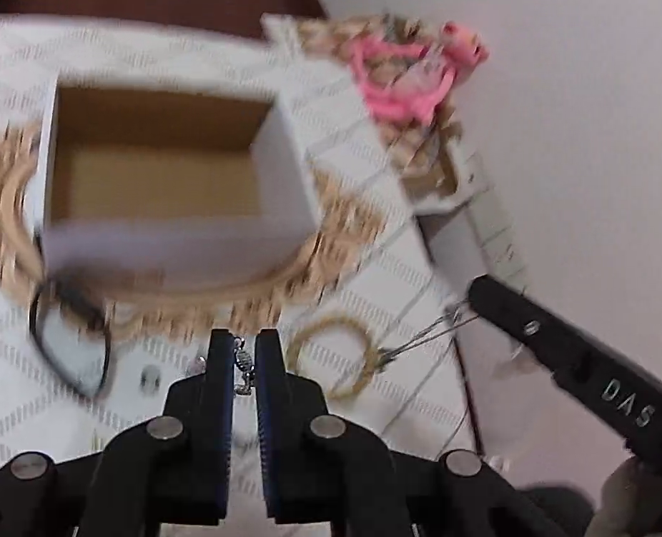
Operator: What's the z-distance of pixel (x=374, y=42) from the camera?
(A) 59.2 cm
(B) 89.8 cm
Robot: (B)
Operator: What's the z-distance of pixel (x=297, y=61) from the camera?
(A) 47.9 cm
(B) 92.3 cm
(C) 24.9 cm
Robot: (A)
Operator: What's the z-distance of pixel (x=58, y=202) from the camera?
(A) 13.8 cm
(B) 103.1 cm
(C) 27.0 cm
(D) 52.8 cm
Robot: (C)
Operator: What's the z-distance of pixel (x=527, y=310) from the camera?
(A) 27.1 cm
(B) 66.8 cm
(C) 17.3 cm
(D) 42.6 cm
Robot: (C)
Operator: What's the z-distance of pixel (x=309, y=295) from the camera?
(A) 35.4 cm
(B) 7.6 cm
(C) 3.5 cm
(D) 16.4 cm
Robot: (A)
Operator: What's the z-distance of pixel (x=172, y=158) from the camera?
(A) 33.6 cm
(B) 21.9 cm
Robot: (A)
